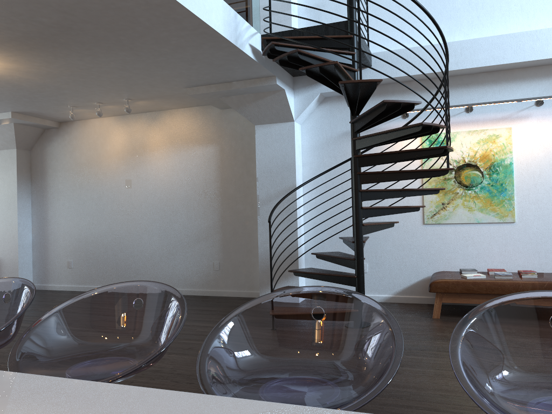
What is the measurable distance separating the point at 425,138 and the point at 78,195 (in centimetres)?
585

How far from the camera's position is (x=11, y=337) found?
5.48 ft

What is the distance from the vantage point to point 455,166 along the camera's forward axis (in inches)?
246

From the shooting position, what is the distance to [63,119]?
8269 mm

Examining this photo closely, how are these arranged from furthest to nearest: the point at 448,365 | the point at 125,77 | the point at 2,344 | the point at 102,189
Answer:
the point at 102,189, the point at 125,77, the point at 448,365, the point at 2,344

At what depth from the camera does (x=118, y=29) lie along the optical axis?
443cm

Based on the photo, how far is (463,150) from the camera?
6.21 m

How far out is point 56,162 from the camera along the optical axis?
8574 millimetres

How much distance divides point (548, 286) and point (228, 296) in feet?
14.2

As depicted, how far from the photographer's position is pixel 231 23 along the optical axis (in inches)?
190

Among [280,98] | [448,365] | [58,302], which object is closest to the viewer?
[448,365]

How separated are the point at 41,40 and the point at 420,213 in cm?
488

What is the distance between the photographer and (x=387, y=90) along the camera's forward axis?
6.57 m

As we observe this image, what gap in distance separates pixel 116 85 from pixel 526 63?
5.16m

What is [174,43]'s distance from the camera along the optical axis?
15.8 ft

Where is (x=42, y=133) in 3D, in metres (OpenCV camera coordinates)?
(-4.23, -1.33, 8.66)

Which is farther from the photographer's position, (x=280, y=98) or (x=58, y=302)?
(x=58, y=302)

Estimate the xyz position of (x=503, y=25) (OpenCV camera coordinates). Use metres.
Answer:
(2.89, -2.31, 6.07)

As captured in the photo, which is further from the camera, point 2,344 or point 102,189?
point 102,189

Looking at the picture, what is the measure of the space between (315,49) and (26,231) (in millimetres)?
6474

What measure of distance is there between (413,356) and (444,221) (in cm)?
267

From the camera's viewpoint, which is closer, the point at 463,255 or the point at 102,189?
the point at 463,255

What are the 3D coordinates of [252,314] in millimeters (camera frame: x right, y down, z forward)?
(-71, 318, 1421)
